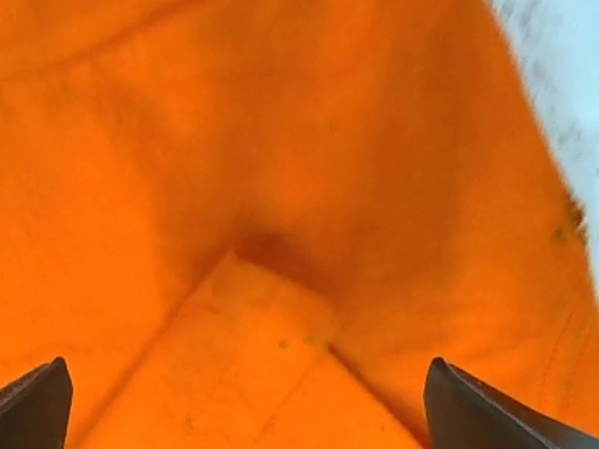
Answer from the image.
**How far into the scene is pixel (131, 110), counting from the camera? Reply in plain English.**
Approximately 182 millimeters.

**Compute the depth of pixel (172, 366) in camera coordinates. Reply in plain English.**
That's 199 millimeters.

**What's the range from the camera to pixel (408, 255)? Reply in plain English.**
Pixel (408, 255) sits about 189 millimeters away.

